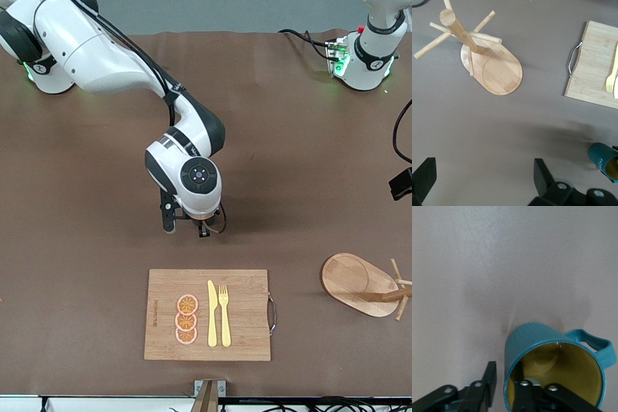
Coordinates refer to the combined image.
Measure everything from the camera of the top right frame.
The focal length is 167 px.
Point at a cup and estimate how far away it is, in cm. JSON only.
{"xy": [608, 161], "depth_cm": 52.5}
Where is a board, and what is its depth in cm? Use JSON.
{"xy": [588, 74], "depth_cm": 52.6}
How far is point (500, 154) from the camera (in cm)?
59.1
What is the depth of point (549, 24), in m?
0.518
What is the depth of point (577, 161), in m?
0.595
